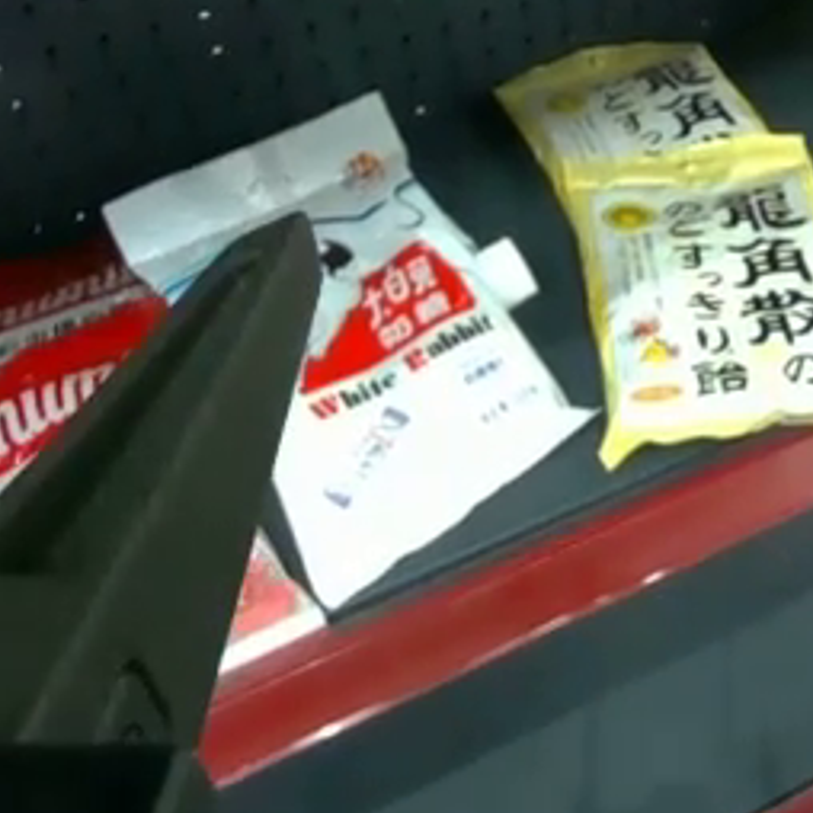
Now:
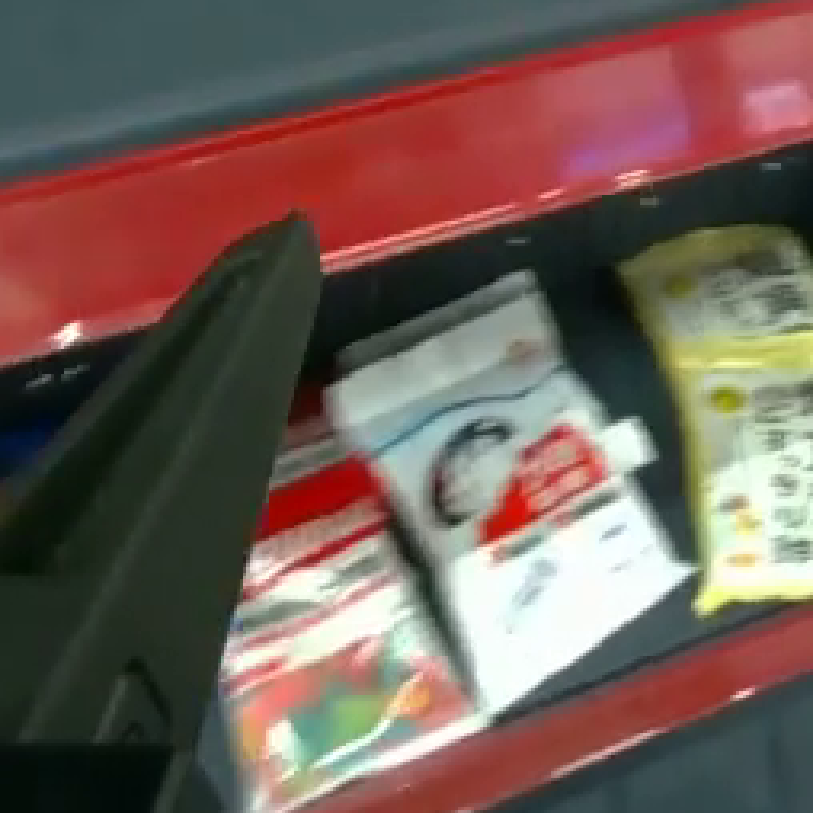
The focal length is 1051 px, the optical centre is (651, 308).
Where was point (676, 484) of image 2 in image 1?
[571, 322]
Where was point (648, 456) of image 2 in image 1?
[530, 286]
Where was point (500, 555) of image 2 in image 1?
[334, 403]
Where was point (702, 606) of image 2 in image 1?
[607, 454]
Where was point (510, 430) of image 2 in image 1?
[348, 254]
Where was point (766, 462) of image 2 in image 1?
[683, 280]
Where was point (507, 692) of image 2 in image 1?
[346, 581]
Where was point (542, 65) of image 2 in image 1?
out of view
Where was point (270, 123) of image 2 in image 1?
out of view
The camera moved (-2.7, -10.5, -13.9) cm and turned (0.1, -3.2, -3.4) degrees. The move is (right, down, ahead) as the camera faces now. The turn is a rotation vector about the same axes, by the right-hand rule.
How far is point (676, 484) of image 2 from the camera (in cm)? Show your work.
In image 1: (571, 322)
Lens distortion: small
With the camera's turn undone = (571, 322) rotated by (-0.1, 3.2, 3.4) degrees = (629, 321)
Parallax in y = 321 - 484 = -163 px
Pixels from centre = 321 - 308 = 13 px
Depth = (focal length * move down - pixels from centre * move ahead) / parallax = (1051 * (-10.5) - 13 * (-13.9)) / (-163) = (-11035.5 - (-180.7)) / (-163) = -10854.8 / (-163) = 66.6 cm
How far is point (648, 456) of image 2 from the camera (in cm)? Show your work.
In image 1: (530, 286)
Lens distortion: small
With the camera's turn undone = (530, 286) rotated by (-0.1, 3.2, 3.4) degrees = (591, 283)
Parallax in y = 283 - 456 = -173 px
Pixels from centre = 283 - 308 = -25 px
Depth = (focal length * move down - pixels from centre * move ahead) / parallax = (1051 * (-10.5) - (-25) * (-13.9)) / (-173) = (-11035.5 - 347.5) / (-173) = -11383 / (-173) = 65.8 cm
